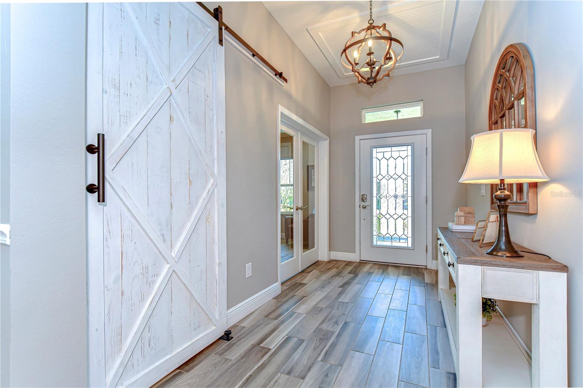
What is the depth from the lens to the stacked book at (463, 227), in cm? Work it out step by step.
Edges: (447, 226), (475, 228)
True size across the line of sight: about 24.4 cm
Apparent size = sqrt((475 - 447)^2 + (228 - 226)^2) = 28 px
Focal length: about 280 px
Distance = focal length * true size / apparent size = 280 * 24.4 / 28 = 244.0 cm
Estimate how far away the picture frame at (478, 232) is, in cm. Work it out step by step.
Edges: (481, 220), (475, 241)
True size across the line of sight: about 15.7 cm
Apparent size = sqrt((481 - 475)^2 + (241 - 220)^2) = 22 px
Distance = focal length * true size / apparent size = 280 * 15.7 / 22 = 199.8 cm
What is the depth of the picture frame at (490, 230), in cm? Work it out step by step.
Edges: (496, 210), (486, 246)
True size across the line of sight: about 23.5 cm
Apparent size = sqrt((496 - 486)^2 + (246 - 210)^2) = 37 px
Distance = focal length * true size / apparent size = 280 * 23.5 / 37 = 177.8 cm
